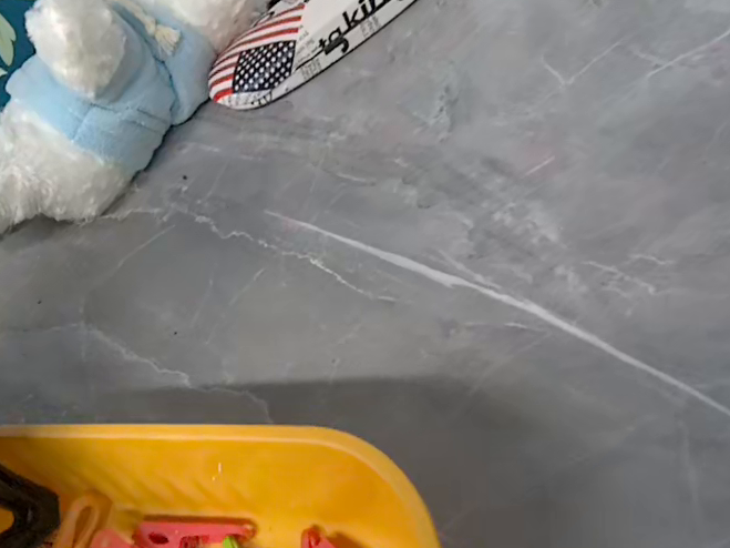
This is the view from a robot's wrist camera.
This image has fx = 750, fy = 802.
quick q: the white teddy bear near 93,99 under 20 cm from the cam? Answer: No
Could you estimate how far the orange clothespin near 76,543 is from the camera? Answer: About 31.2 cm
how much further back is the newspaper-print pouch near 335,18 compared to pixel 340,280 Answer: About 6.8 cm
How far into the scene is pixel 456,343, counting from the camera? Answer: About 33.1 cm
Can you tell how far pixel 98,463 is from the camera? Answer: About 29.2 cm
Depth of pixel 14,135 from the viewer? Answer: About 39.0 cm
Give me the depth of pixel 537,537. Answer: About 27.9 cm
